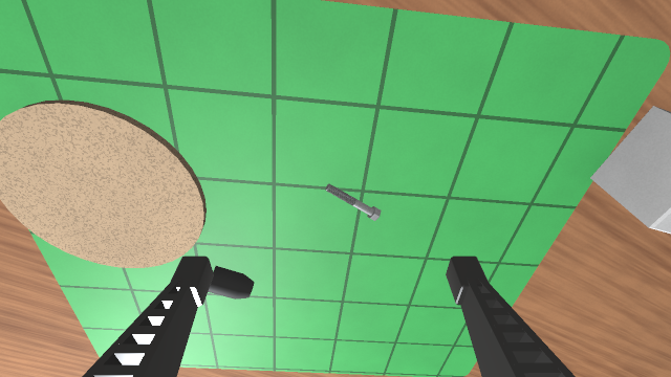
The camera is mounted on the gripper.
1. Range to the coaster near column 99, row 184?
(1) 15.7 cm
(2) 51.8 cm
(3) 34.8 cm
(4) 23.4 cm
1
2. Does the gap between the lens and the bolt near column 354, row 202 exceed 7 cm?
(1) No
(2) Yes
2
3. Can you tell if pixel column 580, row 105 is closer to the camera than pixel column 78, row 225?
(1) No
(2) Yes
2
